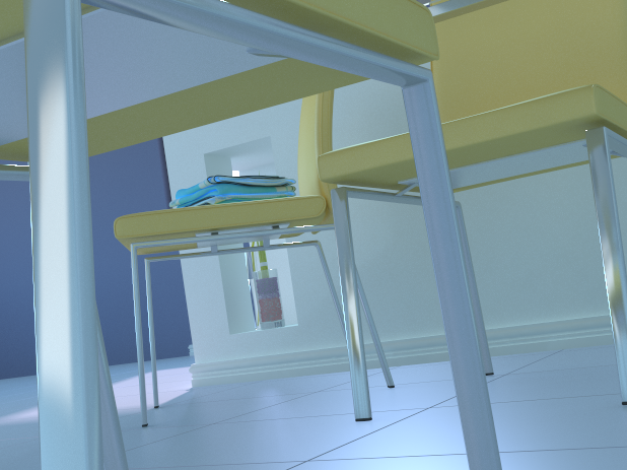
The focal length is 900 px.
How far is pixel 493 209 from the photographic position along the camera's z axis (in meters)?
2.04

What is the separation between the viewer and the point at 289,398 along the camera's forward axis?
173 centimetres

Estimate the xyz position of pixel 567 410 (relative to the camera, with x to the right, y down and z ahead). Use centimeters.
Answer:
(30, 21, 108)

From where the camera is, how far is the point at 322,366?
224 cm

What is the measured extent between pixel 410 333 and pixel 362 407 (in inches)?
36.3

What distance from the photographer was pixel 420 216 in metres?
2.13

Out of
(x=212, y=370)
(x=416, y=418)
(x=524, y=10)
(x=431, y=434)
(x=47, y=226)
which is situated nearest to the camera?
(x=47, y=226)

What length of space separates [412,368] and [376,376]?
10 cm

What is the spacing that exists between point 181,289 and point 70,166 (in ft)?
16.3

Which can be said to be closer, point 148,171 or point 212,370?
point 212,370

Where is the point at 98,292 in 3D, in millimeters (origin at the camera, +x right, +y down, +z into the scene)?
(-1335, 360, 5549)

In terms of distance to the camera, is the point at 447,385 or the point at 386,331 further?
the point at 386,331

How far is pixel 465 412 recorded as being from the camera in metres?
0.68

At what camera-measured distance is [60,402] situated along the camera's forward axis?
0.31 metres

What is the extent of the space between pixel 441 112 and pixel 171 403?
0.91 m

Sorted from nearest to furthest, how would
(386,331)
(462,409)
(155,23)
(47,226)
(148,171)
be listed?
(47,226) → (155,23) → (462,409) → (386,331) → (148,171)

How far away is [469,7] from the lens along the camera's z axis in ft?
4.10

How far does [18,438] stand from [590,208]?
127 centimetres

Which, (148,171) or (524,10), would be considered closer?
(524,10)

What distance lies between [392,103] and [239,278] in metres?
0.67

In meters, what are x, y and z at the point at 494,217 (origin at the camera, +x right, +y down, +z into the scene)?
(0.41, -0.04, 2.04)

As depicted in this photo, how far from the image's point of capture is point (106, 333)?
5.52m

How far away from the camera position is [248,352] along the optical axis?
7.77 ft
